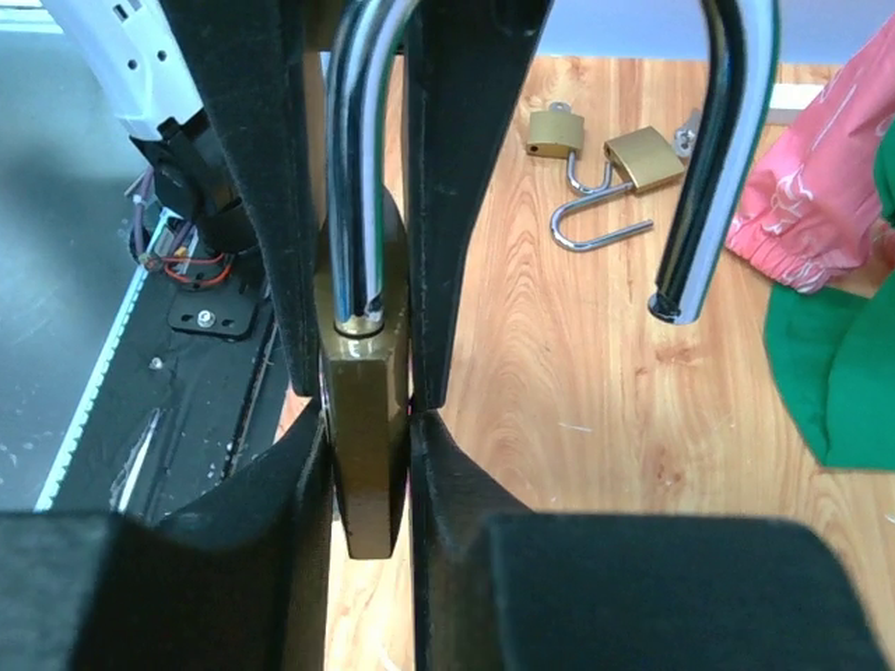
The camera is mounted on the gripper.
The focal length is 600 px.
the padlock at (x=557, y=126) width (real):
4.8 cm
the padlock at (x=557, y=126) z-depth:
53.3 cm
